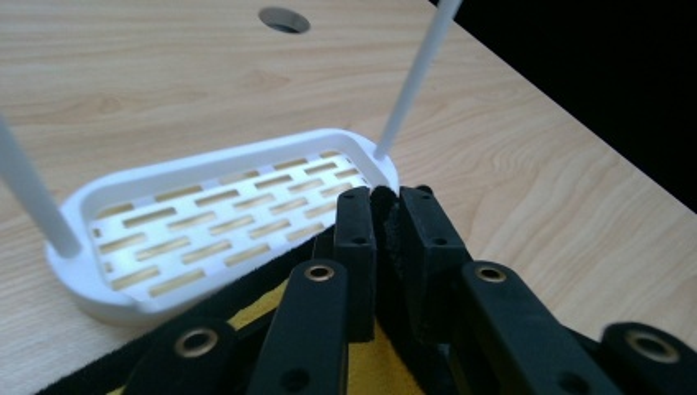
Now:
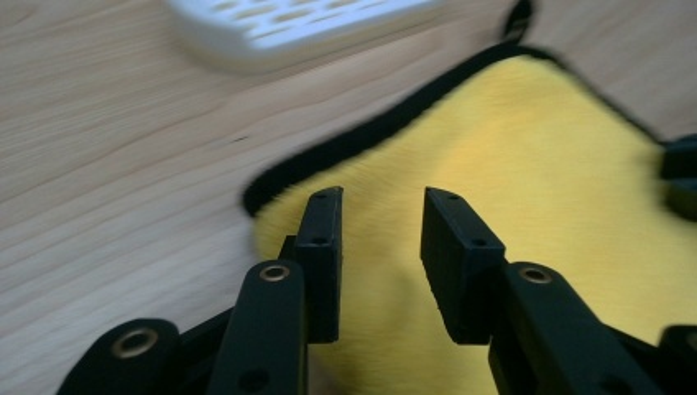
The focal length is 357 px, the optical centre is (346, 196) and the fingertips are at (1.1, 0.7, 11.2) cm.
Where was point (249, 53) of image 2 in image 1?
[141, 317]
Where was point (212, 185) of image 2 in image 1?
out of view
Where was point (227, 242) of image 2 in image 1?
out of view
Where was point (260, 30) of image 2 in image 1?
[164, 277]
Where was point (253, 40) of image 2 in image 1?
[149, 304]
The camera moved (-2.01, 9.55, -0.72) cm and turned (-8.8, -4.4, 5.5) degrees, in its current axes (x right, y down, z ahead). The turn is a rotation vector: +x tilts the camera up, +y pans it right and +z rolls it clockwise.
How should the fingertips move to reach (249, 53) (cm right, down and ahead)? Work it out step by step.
In image 1: (141, 317)
Lens distortion: small
Corrected for the turn = (141, 317) rotated by (8.8, 4.4, -5.5) degrees = (192, 271)
Shift in y = 271 - 53 = 218 px
Pixels from centre = 271 - 196 = 75 px
Depth = (focal length * move down - pixels from centre * move ahead) / shift = (357 * 9.55 - 75 * (-0.72)) / 218 = (3409.35 - (-54)) / 218 = 3463.35 / 218 = 15.9 cm
Right of the camera = (x - centre x) * depth / focal length = (249 - 346) * 15.9 / 357 = -4.3 cm
Down from the camera = (y - centre y) * depth / focal length = (53 - 196) * 15.9 / 357 = -6.4 cm
Offset = (right, down, depth) - fingertips = (-4.3, -6.4, 15.9) - (1.1, 0.7, 11.2) = (-5.4, -7.1, 4.7) cm
Would closing now pinch that exact spot? no
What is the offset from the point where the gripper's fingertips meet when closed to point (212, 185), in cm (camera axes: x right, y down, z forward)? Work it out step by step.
In image 1: out of view, so can't triangulate
Depth ≈ 13.4 cm
Right of the camera = (x - centre x) * depth / focal length = (212 - 346) * 13.4 / 357 = -5.0 cm
Down from the camera = (y - centre y) * depth / focal length = (185 - 196) * 13.4 / 357 = -0.4 cm
Offset = (right, down, depth) - fingertips = (-5.0, -0.4, 13.4) - (1.1, 0.7, 11.2) = (-6.1, -1.1, 2.2) cm
Would closing now pinch that exact spot? no
